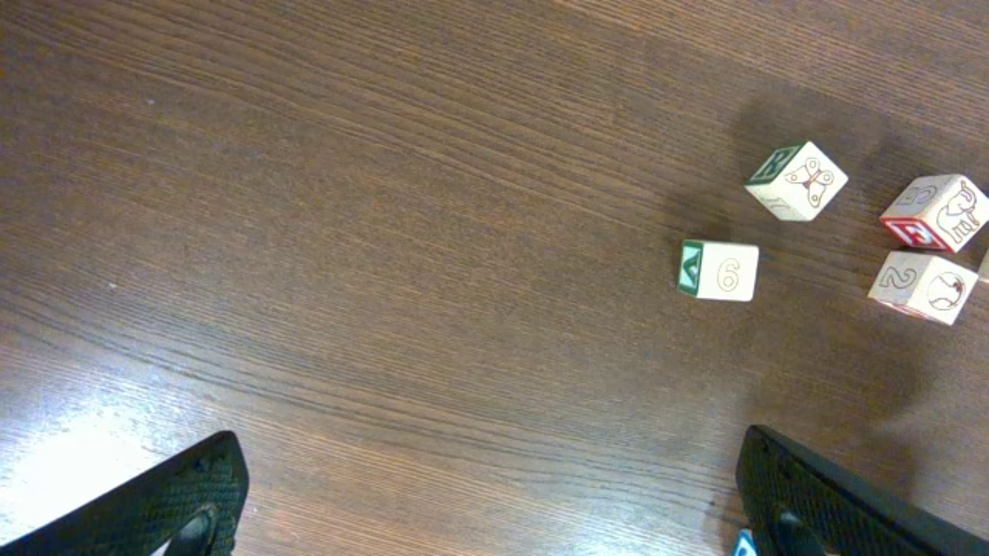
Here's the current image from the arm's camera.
If the pale block near (x=921, y=286) were slid to the green-faced cube near (x=798, y=179), which way would it move in the image, down or up? Up.
Is the claw right of the pale block near (x=921, y=286)? Return a boolean. False
With the wrist camera held in place, toward which side should the green-faced cube near (x=798, y=179) be moved to centre it horizontally in the image? Left.
